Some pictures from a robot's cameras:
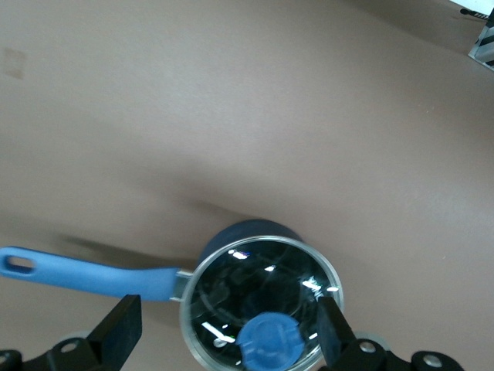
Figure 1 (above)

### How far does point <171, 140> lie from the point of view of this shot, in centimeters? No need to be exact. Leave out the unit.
37

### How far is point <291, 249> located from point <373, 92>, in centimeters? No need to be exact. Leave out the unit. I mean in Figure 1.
22

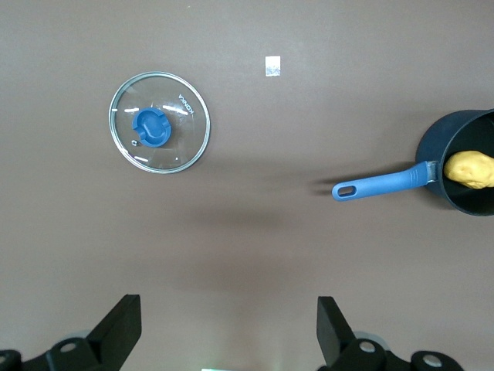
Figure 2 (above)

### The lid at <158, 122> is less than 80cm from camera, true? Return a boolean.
True

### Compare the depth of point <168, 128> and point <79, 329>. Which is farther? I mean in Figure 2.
point <79, 329>

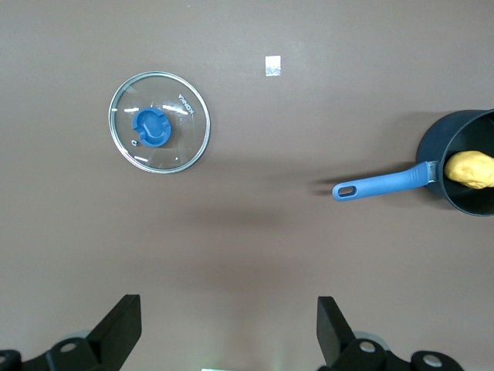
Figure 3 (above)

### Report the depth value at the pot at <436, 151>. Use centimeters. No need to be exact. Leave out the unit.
48

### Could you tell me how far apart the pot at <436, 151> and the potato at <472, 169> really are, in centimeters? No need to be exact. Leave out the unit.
6

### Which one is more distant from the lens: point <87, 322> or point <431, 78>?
point <87, 322>

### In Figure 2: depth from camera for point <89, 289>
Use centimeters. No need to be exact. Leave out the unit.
61

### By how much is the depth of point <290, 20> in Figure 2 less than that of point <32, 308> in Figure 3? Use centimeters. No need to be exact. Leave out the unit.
15

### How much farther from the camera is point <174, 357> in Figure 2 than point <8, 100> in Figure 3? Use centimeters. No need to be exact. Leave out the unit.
15

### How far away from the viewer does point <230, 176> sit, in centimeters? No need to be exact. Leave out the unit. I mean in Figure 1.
38

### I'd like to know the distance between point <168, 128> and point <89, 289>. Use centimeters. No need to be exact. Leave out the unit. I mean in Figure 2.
39

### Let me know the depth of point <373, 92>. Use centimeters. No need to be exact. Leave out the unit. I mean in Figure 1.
38

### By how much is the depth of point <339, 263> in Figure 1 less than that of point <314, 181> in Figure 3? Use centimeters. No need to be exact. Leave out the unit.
13

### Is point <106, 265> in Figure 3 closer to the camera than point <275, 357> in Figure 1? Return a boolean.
False

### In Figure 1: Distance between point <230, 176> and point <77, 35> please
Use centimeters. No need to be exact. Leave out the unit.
24

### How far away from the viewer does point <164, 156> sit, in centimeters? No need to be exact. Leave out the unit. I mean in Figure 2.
53

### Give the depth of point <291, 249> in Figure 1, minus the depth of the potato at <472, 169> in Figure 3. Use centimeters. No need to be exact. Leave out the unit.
-14

